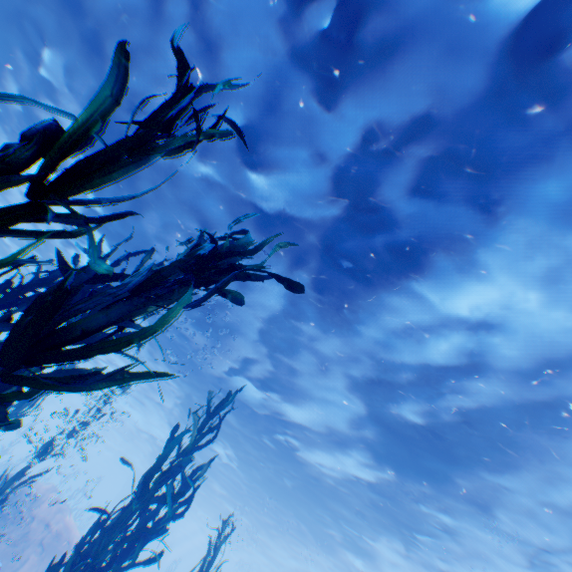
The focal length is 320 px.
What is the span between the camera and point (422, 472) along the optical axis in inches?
453

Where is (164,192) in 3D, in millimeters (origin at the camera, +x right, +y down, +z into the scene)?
(-3821, -2912, 10114)

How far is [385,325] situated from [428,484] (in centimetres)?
759

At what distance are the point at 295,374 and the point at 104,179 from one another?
37.1 feet

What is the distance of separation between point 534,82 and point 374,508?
1718cm

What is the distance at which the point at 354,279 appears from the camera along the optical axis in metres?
8.32

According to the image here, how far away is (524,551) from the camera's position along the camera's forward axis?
1105 cm

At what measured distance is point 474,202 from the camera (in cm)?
603

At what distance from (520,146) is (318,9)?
4.09 m

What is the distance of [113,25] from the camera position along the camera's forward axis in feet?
25.6

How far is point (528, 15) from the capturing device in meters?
4.52

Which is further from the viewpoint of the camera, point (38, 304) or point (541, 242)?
point (541, 242)

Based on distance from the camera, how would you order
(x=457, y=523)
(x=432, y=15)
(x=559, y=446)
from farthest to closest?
(x=457, y=523) > (x=559, y=446) > (x=432, y=15)

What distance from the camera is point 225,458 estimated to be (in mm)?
22436

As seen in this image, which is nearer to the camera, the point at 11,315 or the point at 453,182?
the point at 11,315

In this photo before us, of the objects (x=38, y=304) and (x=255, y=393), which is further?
(x=255, y=393)

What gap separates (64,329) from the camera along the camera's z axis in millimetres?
1799

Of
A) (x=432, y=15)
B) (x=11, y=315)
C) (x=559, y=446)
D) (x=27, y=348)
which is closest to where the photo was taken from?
(x=27, y=348)

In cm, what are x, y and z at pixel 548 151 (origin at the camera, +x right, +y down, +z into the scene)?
(413, -210, 515)

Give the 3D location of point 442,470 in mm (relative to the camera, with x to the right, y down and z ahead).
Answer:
(5414, 6406, 10838)

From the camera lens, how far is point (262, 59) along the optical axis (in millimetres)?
6529

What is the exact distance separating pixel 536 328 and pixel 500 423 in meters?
3.37

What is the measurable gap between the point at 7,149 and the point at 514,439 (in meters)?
11.4
